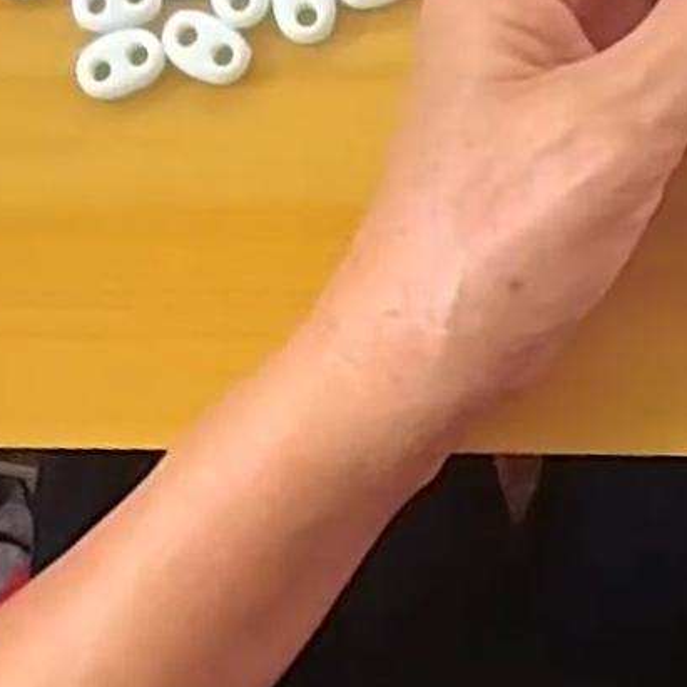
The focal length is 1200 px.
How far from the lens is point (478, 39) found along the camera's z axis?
0.23 meters

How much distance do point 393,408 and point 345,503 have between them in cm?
2.8

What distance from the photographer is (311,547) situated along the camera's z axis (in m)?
0.27

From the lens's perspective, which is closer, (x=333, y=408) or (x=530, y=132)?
(x=530, y=132)

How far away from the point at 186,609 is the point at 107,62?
0.13 meters

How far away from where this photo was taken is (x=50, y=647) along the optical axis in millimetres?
270

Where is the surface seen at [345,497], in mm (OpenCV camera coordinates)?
(0, 33, 263)

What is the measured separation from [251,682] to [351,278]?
0.350ft

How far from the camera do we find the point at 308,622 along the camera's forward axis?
29.5 centimetres

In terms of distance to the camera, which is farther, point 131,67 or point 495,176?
point 131,67

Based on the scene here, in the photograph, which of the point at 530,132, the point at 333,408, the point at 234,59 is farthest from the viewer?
the point at 234,59

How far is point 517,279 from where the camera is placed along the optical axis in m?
0.23

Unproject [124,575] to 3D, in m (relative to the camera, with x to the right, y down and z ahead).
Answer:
(-0.048, 0.051, 0.263)

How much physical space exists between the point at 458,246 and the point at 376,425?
0.04 m

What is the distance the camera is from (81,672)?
0.27 meters

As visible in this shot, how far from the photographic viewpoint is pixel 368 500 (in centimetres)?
26.9

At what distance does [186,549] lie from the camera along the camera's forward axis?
0.26m

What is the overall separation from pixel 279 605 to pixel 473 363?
0.253 ft

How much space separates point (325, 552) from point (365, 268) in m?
0.07

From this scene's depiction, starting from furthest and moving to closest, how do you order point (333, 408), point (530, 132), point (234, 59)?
1. point (234, 59)
2. point (333, 408)
3. point (530, 132)

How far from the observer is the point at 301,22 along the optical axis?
0.29 metres

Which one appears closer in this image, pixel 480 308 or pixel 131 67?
pixel 480 308

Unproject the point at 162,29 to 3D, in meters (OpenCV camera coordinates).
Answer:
(-0.045, -0.078, 0.294)
